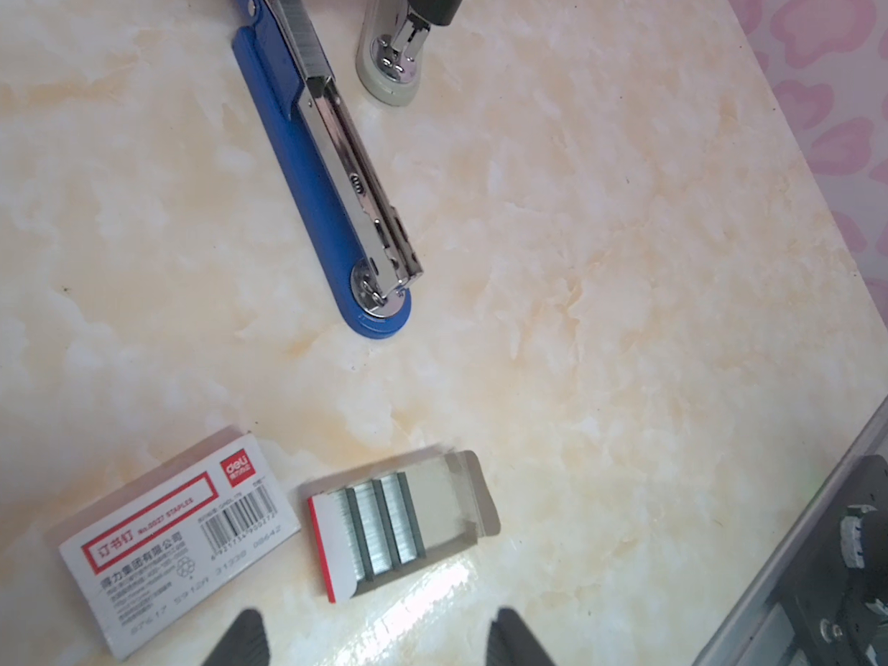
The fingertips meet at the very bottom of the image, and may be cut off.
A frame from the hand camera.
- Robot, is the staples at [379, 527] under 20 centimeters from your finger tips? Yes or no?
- yes
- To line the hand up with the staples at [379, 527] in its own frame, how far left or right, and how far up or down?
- right by 0.4 centimeters, then down by 6.5 centimeters
